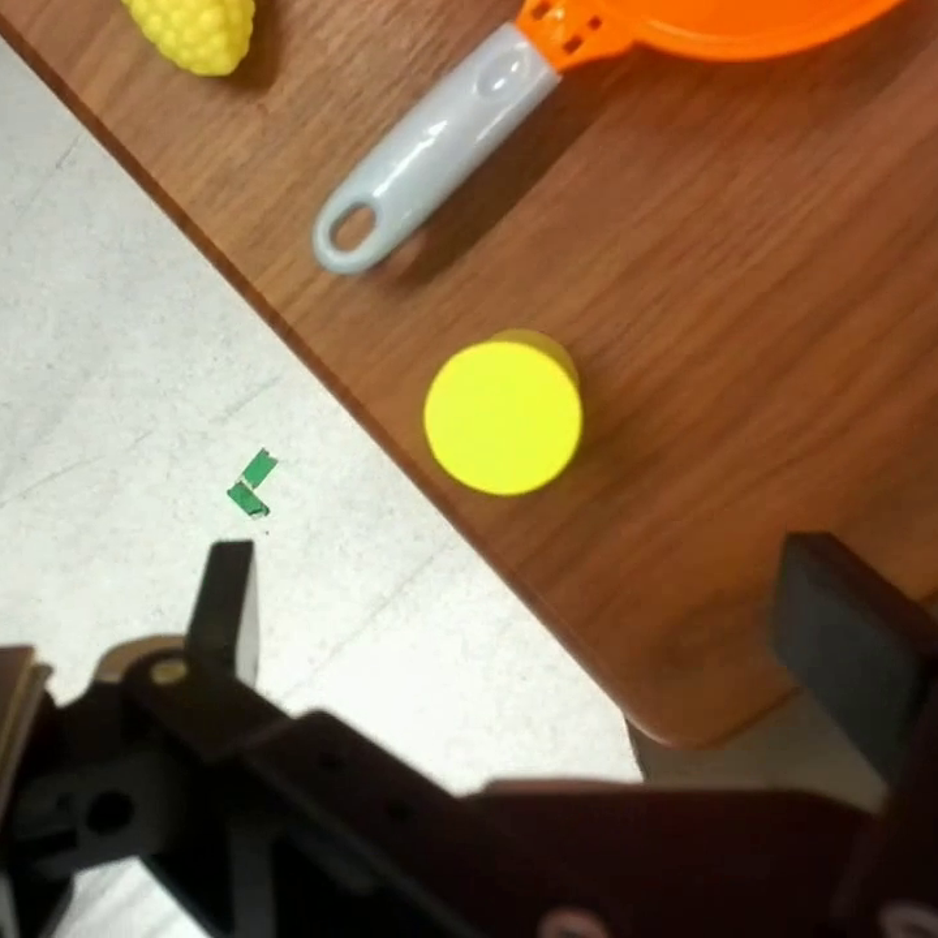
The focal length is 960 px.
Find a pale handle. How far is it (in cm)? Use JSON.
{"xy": [473, 108], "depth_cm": 20.2}
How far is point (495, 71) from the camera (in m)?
0.20
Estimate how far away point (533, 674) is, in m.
0.99
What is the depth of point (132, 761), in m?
0.11
